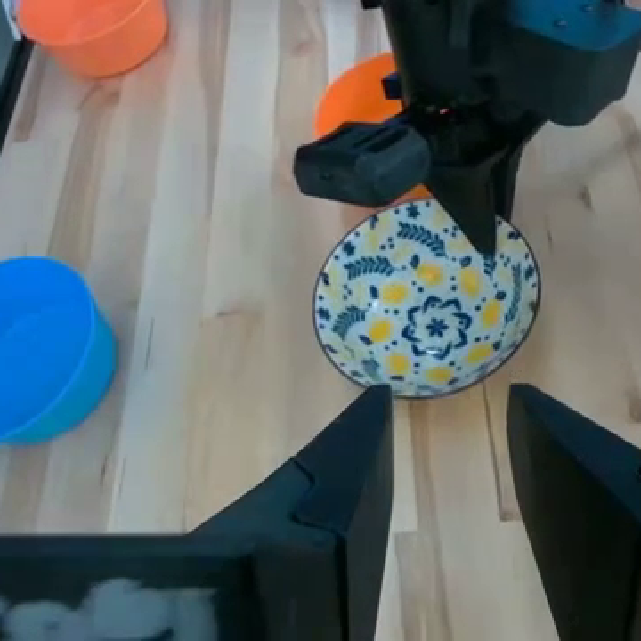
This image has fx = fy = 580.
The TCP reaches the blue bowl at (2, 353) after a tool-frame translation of 11.0 inches left, 3.9 inches down and 9.8 inches forward.
